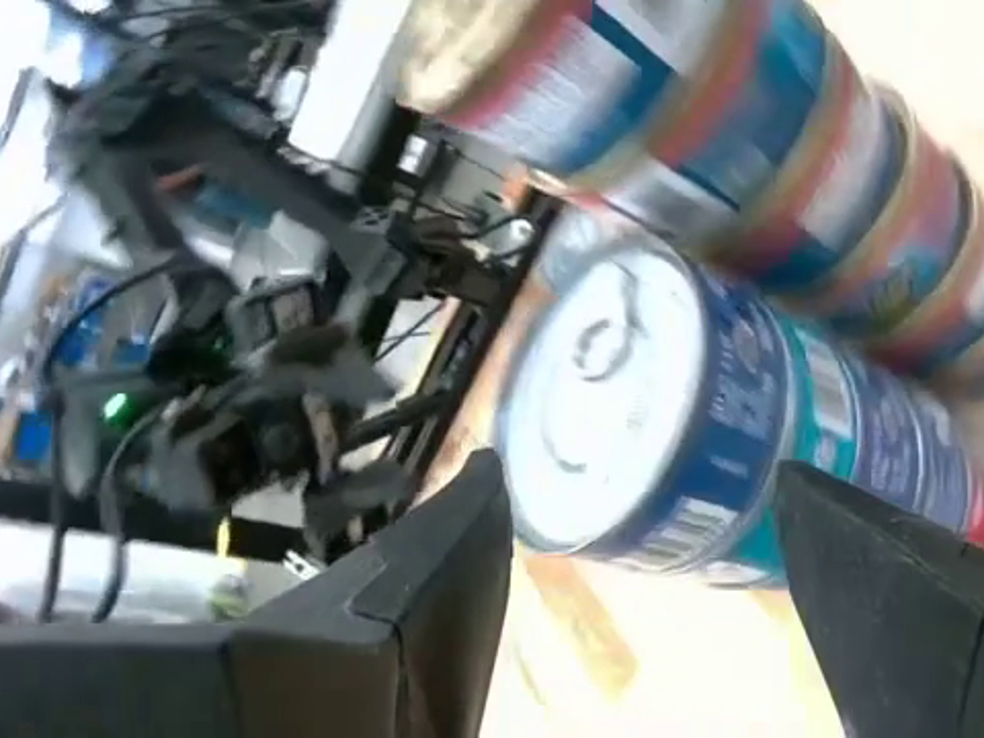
The straight-line distance between the gripper tips and the blue-labelled tin at (642, 429) is 0.039 meters.
